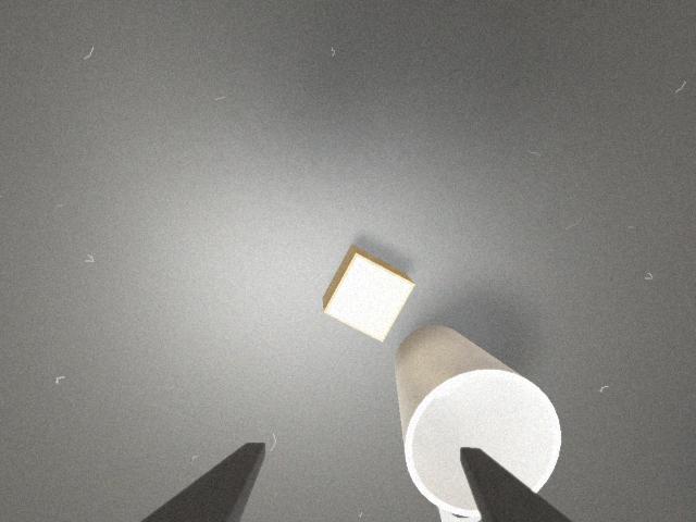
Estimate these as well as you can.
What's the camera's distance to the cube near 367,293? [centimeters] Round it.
Roughly 30 cm from the viewpoint.
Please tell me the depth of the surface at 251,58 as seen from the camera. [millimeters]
315 mm or so.
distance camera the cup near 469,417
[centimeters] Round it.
It's roughly 32 cm from the lens.
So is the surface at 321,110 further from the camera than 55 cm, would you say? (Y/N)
N.
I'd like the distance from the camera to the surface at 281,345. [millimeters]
I'd say 345 mm.
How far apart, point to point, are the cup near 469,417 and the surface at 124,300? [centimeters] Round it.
Estimated: 22 cm.
